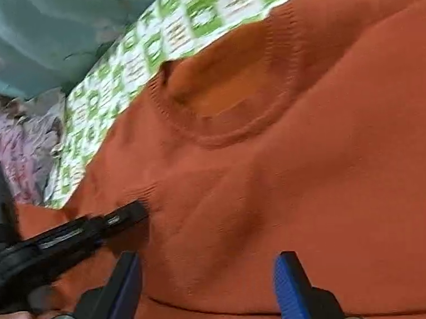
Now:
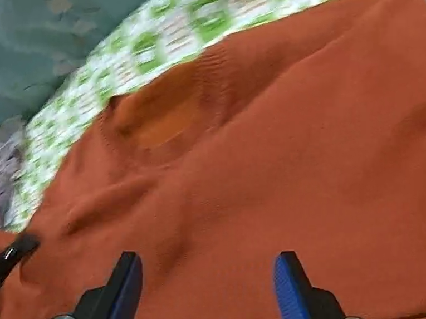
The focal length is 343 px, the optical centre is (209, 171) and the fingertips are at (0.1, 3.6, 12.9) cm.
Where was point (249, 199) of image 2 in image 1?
[326, 172]
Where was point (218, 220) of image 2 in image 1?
[291, 195]
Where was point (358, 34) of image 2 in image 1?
out of view
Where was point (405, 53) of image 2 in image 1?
out of view
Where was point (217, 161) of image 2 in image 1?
[289, 130]
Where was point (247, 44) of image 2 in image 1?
[319, 4]
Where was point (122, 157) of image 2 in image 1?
[178, 126]
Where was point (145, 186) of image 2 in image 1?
[205, 158]
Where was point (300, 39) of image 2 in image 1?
[377, 0]
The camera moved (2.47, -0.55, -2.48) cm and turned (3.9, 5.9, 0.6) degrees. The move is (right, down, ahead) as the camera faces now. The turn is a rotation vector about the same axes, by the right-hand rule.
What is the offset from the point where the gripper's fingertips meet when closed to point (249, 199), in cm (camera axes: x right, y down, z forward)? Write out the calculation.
Match in image 1: (326, 172)
Lens distortion: too large to triangulate
Depth by eye ≈ 22.3 cm
Right of the camera = (x - centre x) * depth / focal length = (249 - 209) * 22.3 / 343 = 2.6 cm
Down from the camera = (y - centre y) * depth / focal length = (199 - 171) * 22.3 / 343 = 1.8 cm
From the fingertips = (right, down, depth) - fingertips = (2.6, 1.8, 22.3) - (0.1, 3.6, 12.9) = (2.5, -1.8, 9.4) cm
Would the fingertips close on that exact spot? no
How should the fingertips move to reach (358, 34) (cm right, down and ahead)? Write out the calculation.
Match in image 1: out of view, so can't triangulate
Depth by eye ≈ 19.5 cm
Right of the camera ≈ 9.7 cm
Down from the camera ≈ -8.9 cm
From the fingertips = (right, down, depth) - fingertips = (9.7, -8.9, 19.5) - (0.1, 3.6, 12.9) = (9.6, -12.5, 6.6) cm
Would the fingertips close on that exact spot? no
